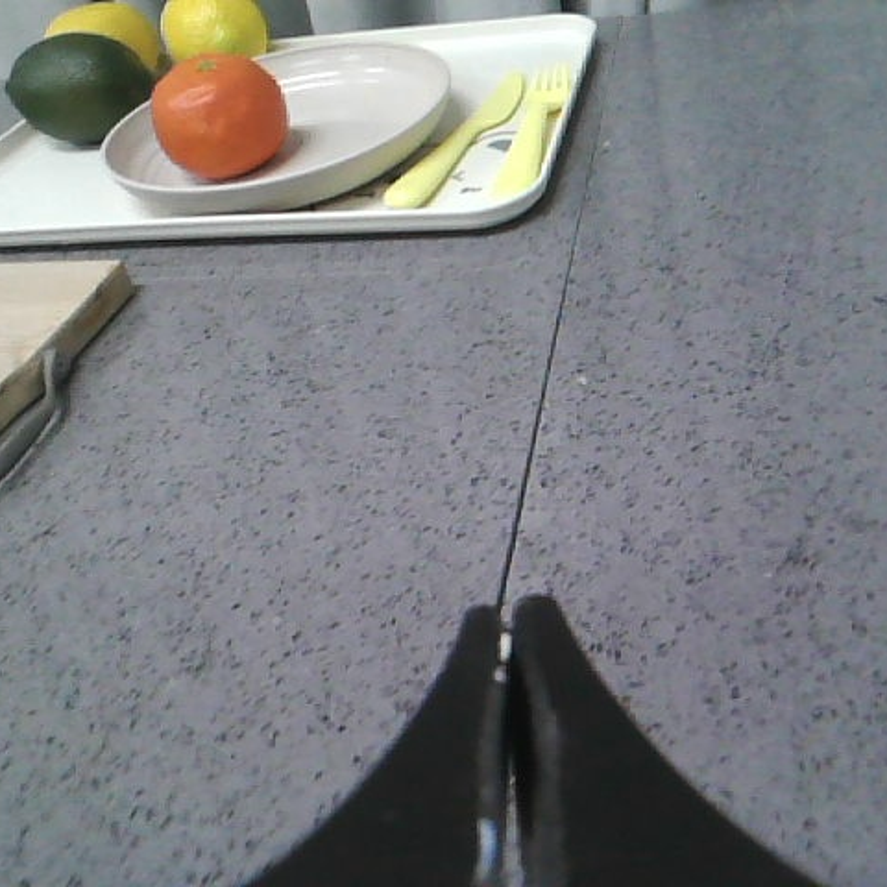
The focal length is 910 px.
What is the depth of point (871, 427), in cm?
29.8
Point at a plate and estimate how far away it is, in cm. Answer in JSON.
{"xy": [366, 102], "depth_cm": 58.3}
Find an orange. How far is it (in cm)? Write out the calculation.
Position in the image: (218, 106)
Endpoints: (158, 135), (281, 94)
Apparent size = √((281 − 158)² + (135 − 94)²) = 130 px
Real size ≈ 6.8 cm
Distance = focal length × real size ÷ apparent size = 910 × 6.8 ÷ 130 = 47.6 cm
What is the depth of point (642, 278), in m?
0.387
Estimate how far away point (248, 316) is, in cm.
40.8
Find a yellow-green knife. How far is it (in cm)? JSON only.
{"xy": [424, 180], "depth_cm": 46.7}
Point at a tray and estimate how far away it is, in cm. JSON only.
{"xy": [28, 189], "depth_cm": 54.8}
